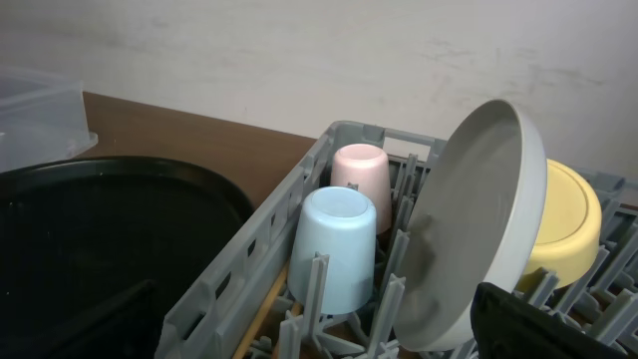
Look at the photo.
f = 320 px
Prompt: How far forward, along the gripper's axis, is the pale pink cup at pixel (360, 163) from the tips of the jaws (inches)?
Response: 9.0 inches

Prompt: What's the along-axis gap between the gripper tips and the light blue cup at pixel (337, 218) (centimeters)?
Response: 12.6 centimeters

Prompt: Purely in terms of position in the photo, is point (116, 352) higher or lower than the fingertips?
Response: lower

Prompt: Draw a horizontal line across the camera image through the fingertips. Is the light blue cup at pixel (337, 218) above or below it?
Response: above

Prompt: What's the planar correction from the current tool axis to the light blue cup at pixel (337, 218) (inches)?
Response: right: 0.6 inches, down: 2.0 inches

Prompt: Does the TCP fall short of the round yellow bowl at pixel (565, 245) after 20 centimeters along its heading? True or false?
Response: false

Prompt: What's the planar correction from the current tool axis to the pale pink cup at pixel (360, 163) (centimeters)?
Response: right: 4.2 centimeters, down: 4.9 centimeters

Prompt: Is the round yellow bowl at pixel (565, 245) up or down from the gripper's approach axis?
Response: down

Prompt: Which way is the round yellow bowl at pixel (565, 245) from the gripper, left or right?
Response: right

